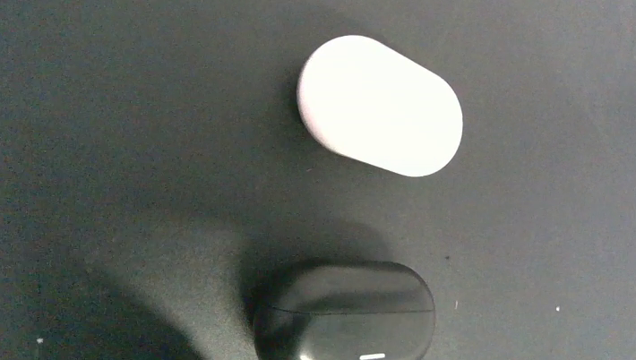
Depth of the closed white pill-shaped case at (380, 106) from the viewer in inches? Digits only.
4.9
whether the spot at (564, 342) is farther from the viewer than the closed black oval case at (344, 321)
yes
Tell me the distance from the viewpoint to the spot at (210, 31). I need it in inches. Digits only.
4.6
What depth does the camera see the spot at (407, 221) at in inches? Digits only.
6.2
How much farther than the spot at (350, 55) is the spot at (537, 214) from the camera in inches? Digits only.
3.6
what is distance of the spot at (18, 337) to the camera
I need it in inches. Digits only.
3.7
Tell me how far into the scene the spot at (29, 346) sits, measured from the camera. I need it in inches. Digits only.
3.8
